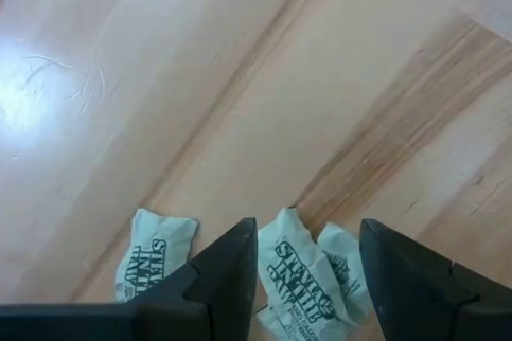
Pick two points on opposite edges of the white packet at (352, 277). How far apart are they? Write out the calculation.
Actual size ≈ 3.7 cm
Opposite edges: (329, 222), (368, 313)
Apparent size = √((368 − 329)² + (313 − 222)²) = 99 px
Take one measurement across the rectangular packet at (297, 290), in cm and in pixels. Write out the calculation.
Actual size ≈ 2.8 cm
Opposite edges: (270, 303), (334, 275)
Apparent size = √((334 − 270)² + (303 − 275)²) = 70 px
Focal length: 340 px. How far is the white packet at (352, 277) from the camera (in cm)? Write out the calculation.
Distance from the camera = focal length × actual size / apparent size = 340 × 3.7 / 99 = 12.7 cm
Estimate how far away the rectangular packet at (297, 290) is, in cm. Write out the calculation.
Distance from the camera = focal length × actual size / apparent size = 340 × 2.8 / 70 = 13.6 cm
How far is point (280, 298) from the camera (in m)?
0.133
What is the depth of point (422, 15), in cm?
12.8
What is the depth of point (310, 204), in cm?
13.9
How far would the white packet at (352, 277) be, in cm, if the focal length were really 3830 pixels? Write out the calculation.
Distance from the camera = focal length × actual size / apparent size = 3830 × 3.7 / 99 = 143.1 cm
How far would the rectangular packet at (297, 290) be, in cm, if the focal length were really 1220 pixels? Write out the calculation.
Distance from the camera = focal length × actual size / apparent size = 1220 × 2.8 / 70 = 48.8 cm
